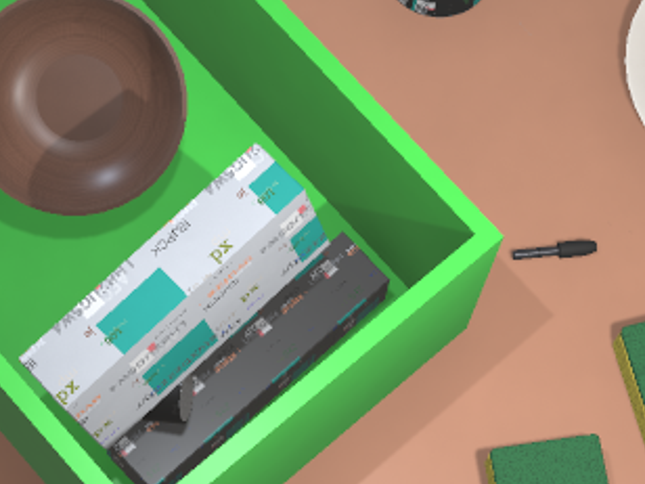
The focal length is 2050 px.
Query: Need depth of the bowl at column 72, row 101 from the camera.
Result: 1.26 m.
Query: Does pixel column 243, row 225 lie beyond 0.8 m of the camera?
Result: Yes.
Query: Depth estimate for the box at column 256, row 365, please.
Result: 1.22 m.
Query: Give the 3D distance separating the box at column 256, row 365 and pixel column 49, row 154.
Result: 0.18 m.
